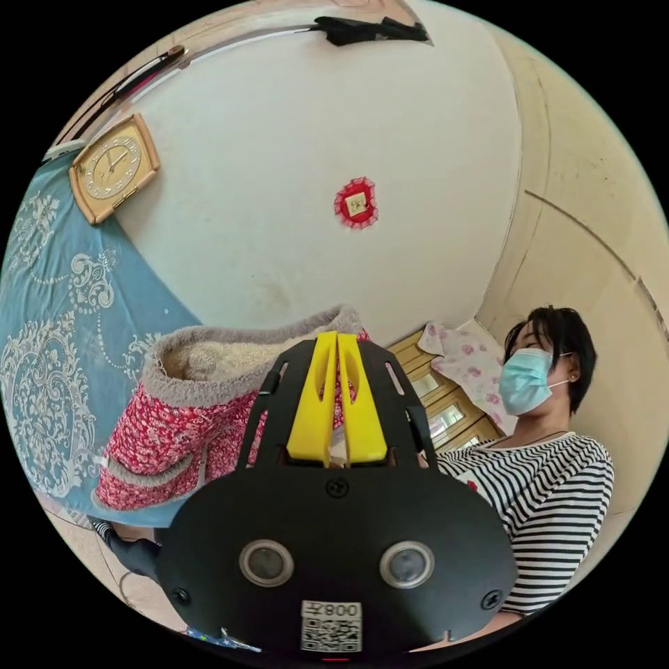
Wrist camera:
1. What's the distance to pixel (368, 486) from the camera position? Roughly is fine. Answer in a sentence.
Pixel (368, 486) is at a depth of 5 centimetres.
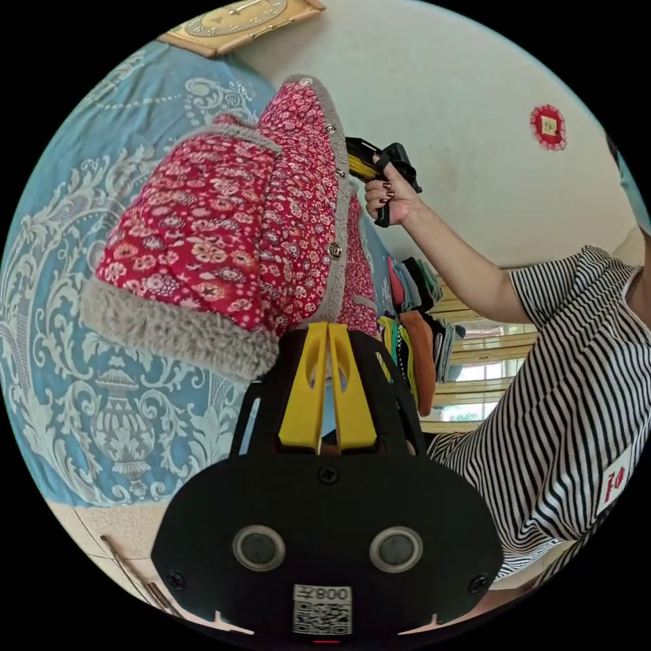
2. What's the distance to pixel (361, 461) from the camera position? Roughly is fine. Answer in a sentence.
Pixel (361, 461) is at a depth of 5 centimetres.
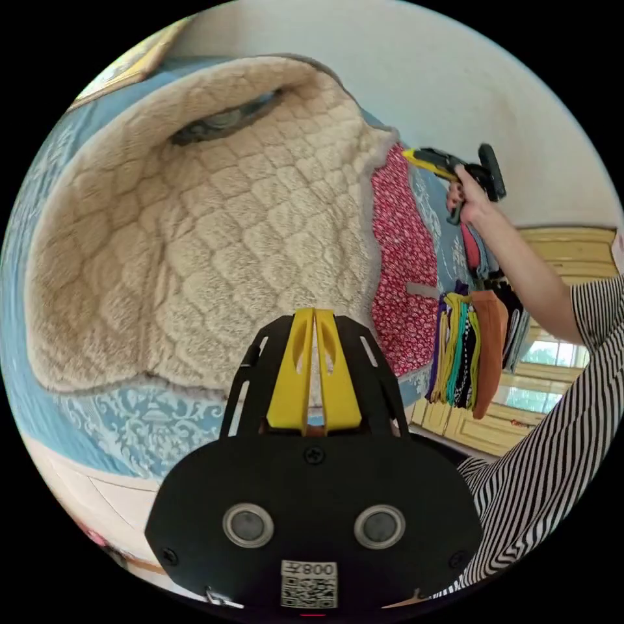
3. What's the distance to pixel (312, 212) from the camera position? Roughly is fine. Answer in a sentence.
Pixel (312, 212) is at a depth of 35 centimetres.
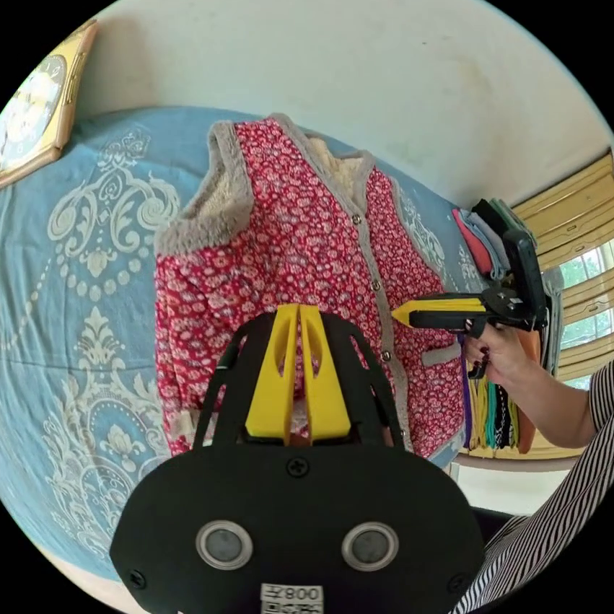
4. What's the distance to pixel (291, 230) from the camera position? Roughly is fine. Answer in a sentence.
Pixel (291, 230) is at a depth of 36 centimetres.
